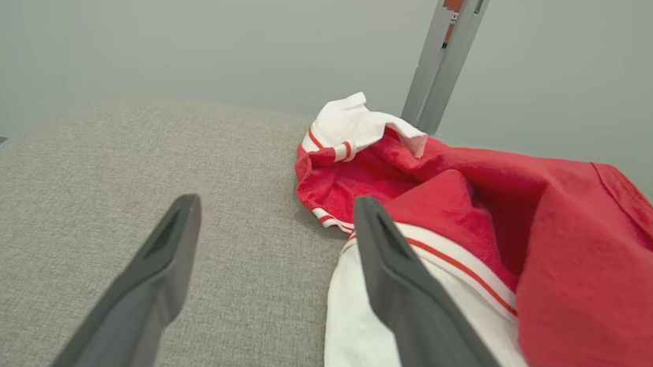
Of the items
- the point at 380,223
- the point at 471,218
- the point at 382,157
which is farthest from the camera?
the point at 382,157

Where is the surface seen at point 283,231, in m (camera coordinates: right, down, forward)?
(-0.030, 0.033, 0.266)

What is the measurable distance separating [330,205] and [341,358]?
11.9 centimetres

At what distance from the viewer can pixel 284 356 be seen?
19.4cm

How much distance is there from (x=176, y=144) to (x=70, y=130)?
110mm

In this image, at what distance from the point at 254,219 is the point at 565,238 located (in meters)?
0.179

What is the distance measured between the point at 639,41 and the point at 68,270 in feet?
2.901

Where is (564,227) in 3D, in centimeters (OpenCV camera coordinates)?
(11.7, 2.2, 21.0)

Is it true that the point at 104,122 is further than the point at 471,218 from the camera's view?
Yes

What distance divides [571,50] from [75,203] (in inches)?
30.98

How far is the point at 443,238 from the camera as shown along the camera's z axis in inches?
9.14

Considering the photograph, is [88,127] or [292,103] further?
[292,103]

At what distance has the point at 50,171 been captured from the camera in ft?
0.919

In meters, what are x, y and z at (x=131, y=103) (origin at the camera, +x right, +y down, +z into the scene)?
(-0.221, -0.093, 0.413)

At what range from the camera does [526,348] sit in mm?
204

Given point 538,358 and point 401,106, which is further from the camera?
point 401,106

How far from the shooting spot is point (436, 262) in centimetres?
22.5

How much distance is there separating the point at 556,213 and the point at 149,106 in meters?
0.382

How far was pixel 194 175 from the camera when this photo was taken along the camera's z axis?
30.1 cm

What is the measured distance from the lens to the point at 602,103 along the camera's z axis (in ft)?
2.515

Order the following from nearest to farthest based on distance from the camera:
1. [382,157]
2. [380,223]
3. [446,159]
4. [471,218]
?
1. [380,223]
2. [471,218]
3. [446,159]
4. [382,157]

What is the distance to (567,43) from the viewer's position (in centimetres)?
70.7

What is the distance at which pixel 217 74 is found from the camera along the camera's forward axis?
71.6 centimetres
